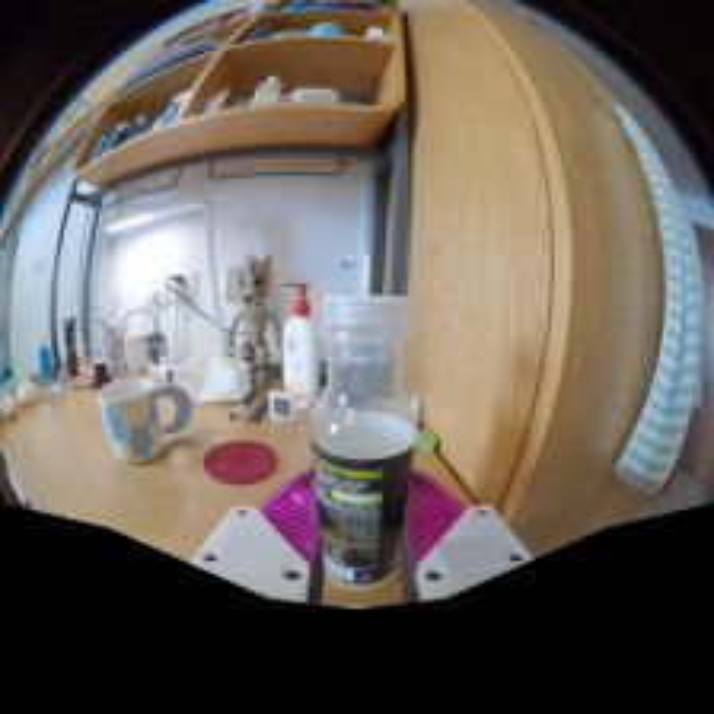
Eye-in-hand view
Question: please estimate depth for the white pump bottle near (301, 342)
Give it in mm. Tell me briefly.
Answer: Somewhere near 422 millimeters.

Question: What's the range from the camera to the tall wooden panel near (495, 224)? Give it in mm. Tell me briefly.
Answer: Close to 221 millimeters.

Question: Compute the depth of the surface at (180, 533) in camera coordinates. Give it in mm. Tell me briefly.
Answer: It's about 157 millimeters away.

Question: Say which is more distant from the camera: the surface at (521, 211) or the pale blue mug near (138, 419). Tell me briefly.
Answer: The pale blue mug near (138, 419) is farther.

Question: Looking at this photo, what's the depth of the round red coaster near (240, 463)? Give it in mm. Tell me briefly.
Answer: Around 278 millimeters.

